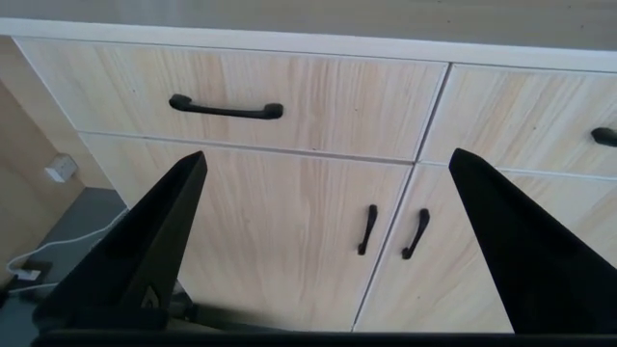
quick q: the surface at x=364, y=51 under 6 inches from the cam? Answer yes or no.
no

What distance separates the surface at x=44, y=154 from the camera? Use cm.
117.7 centimetres

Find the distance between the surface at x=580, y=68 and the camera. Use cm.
30.9 centimetres

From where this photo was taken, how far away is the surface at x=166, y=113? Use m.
0.399 metres

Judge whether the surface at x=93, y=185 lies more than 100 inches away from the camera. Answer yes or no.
no

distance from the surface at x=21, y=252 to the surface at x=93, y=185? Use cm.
33.9 centimetres

